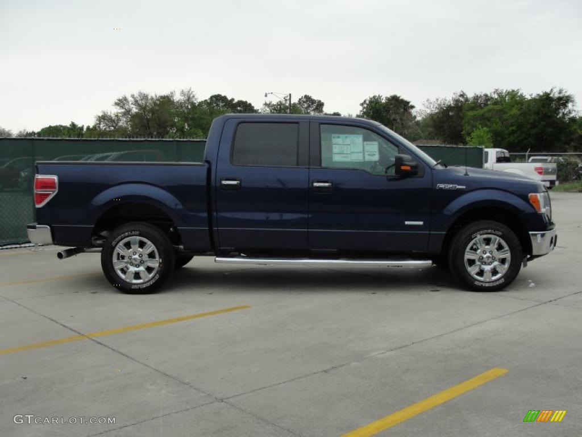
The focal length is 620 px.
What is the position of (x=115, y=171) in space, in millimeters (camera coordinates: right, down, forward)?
(-2092, -560, 7371)

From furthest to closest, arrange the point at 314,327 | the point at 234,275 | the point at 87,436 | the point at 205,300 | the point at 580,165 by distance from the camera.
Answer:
the point at 580,165, the point at 234,275, the point at 205,300, the point at 314,327, the point at 87,436

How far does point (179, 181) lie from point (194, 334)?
2240 millimetres

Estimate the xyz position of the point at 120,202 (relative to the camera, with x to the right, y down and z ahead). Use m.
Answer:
(-2.02, -0.19, 7.34)

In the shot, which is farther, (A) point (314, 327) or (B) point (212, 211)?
(B) point (212, 211)

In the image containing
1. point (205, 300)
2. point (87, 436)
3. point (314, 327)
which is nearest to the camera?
point (87, 436)

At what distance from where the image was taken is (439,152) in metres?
19.9

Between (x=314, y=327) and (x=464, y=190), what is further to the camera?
(x=464, y=190)

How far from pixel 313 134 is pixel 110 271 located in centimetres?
294

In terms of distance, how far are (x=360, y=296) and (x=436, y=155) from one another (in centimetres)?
1341

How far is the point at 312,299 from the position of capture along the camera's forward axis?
7172 millimetres

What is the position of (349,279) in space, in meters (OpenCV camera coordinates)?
(0.79, 0.82, 8.41)

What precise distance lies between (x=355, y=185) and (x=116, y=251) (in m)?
2.95

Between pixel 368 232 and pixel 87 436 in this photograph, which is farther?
pixel 368 232

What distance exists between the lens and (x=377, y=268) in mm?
9172

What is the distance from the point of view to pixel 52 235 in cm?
745

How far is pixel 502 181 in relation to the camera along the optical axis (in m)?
7.38

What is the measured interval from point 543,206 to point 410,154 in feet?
5.67

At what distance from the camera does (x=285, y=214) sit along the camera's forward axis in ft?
24.0

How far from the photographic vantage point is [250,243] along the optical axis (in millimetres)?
7414

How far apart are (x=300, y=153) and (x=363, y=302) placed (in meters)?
1.92

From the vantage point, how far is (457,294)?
739cm

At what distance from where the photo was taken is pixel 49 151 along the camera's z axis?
11602mm
